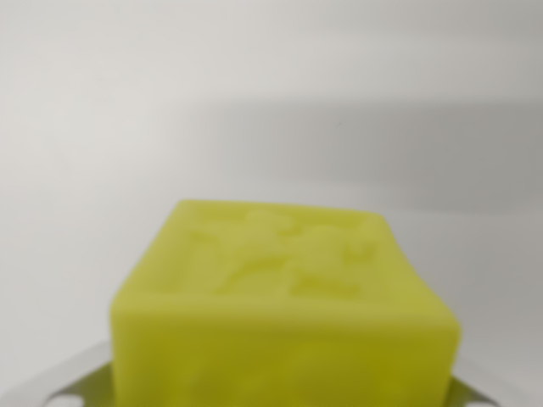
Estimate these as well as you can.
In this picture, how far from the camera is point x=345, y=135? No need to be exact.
24 cm
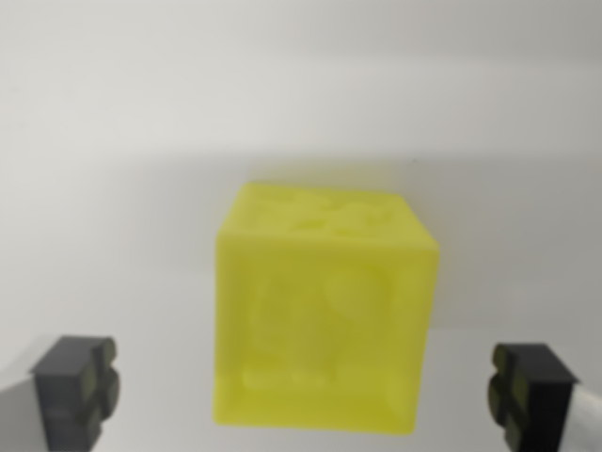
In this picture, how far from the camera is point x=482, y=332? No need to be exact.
18 cm
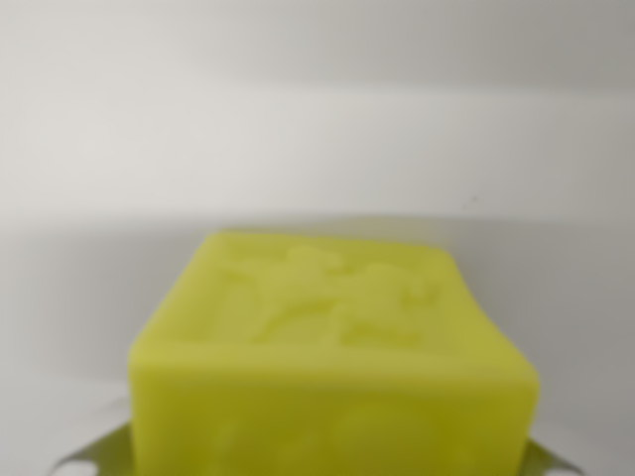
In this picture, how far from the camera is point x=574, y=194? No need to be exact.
11 cm
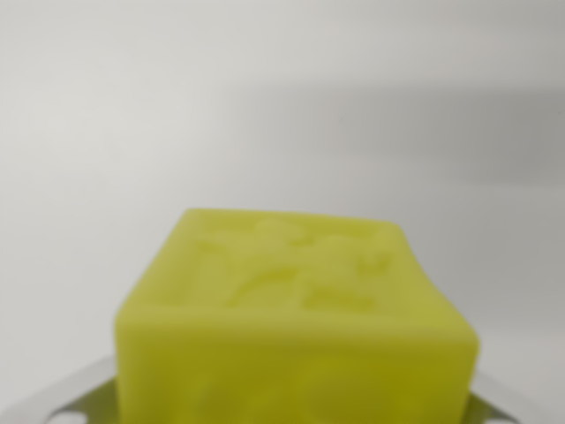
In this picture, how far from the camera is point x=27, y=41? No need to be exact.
30 cm
